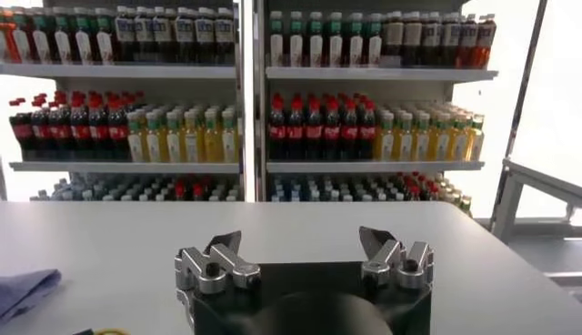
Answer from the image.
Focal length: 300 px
deeper object, the surface at (x=427, y=83) vs the surface at (x=392, y=213)	surface at (x=427, y=83)
viewer distance to the surface at (x=182, y=187) (centimeters)	124.8
distance camera to the surface at (x=387, y=165) (centimeters)	118.7
closer to viewer the surface at (x=45, y=320) vs the surface at (x=535, y=110)	surface at (x=45, y=320)
distance from camera to the surface at (x=447, y=25) (centimeters)	109.5
